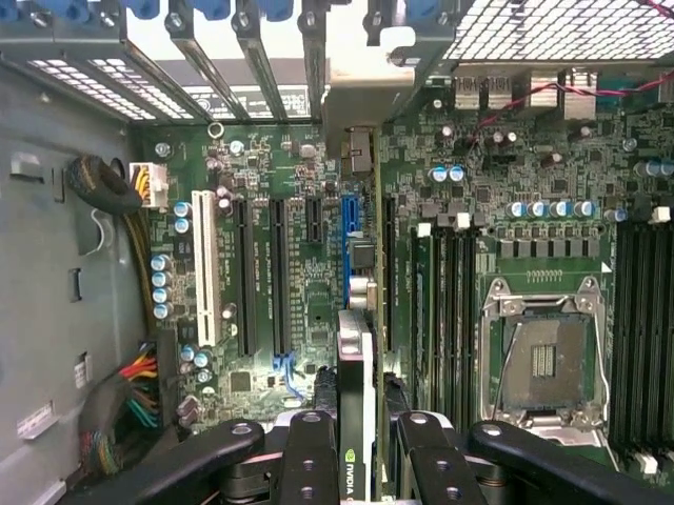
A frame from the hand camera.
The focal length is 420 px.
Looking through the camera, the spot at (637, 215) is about 9 inches away.
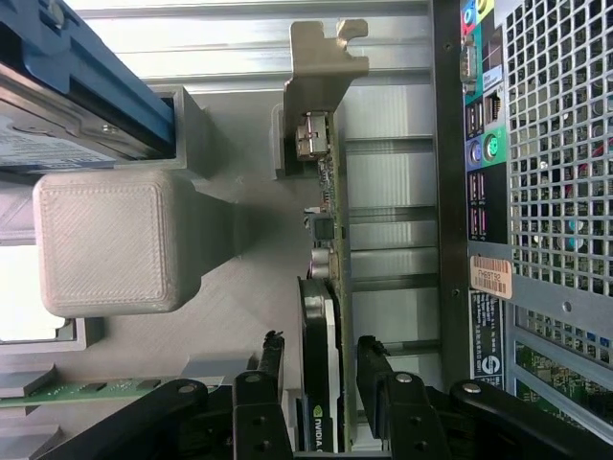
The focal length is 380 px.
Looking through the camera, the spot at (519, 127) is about 6 inches away.
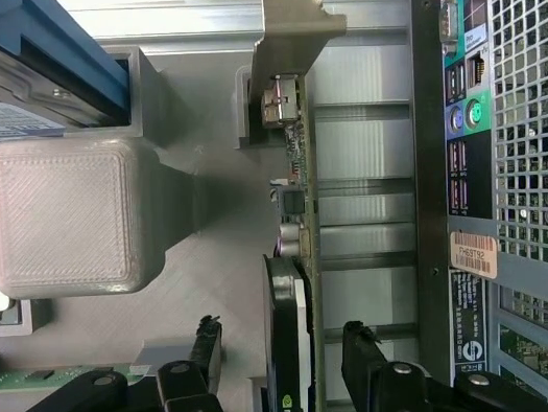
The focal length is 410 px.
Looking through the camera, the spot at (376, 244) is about 9 inches away.
